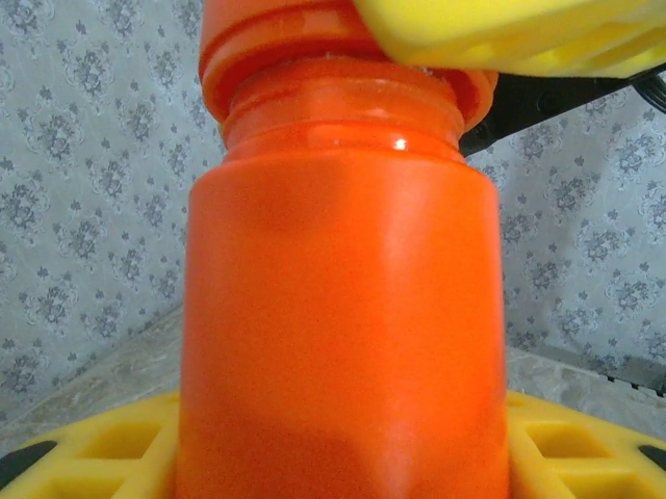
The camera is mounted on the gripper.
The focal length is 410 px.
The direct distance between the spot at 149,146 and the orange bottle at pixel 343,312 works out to 61.6 centimeters.
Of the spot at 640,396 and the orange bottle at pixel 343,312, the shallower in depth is the orange bottle at pixel 343,312.
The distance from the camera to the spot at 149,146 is 57.9 centimeters.
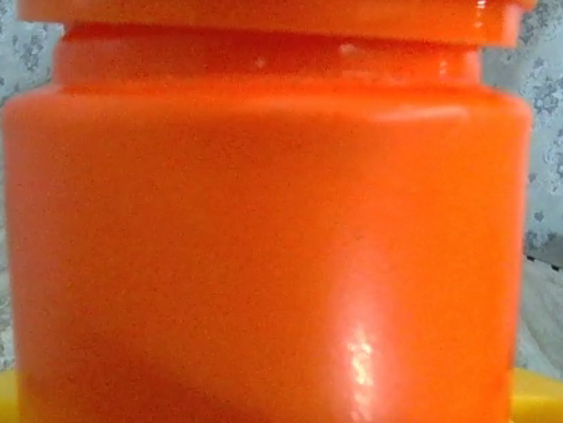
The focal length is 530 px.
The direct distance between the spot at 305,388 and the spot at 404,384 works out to 0.9 centimeters.
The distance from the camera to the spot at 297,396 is 4.8 centimeters.
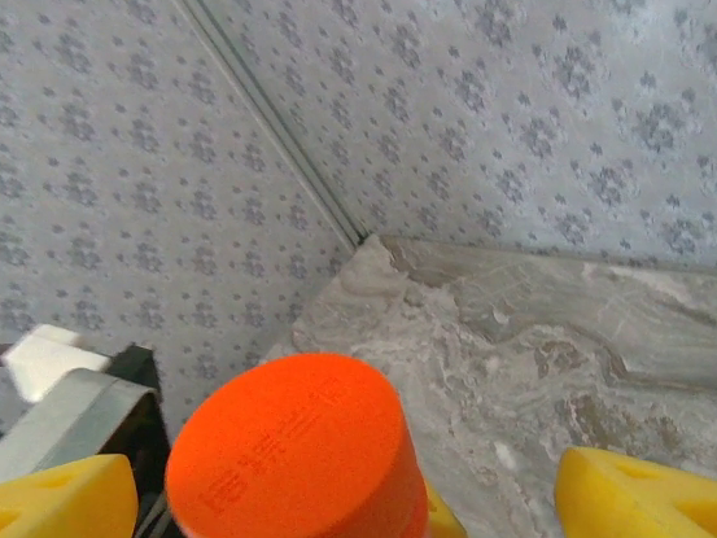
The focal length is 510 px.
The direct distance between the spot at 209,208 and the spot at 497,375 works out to 49.7 centimeters.
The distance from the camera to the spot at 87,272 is 68.7 centimeters.
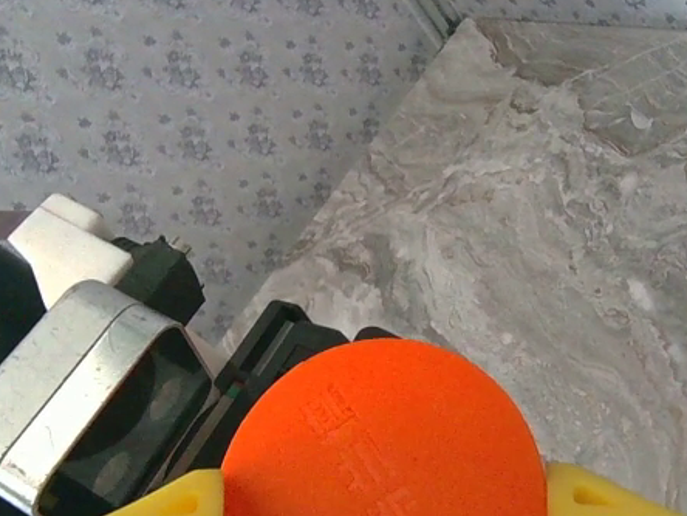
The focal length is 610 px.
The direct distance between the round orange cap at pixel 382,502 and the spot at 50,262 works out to 9.8 centimeters.
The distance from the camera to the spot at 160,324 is 11.9 centimeters.
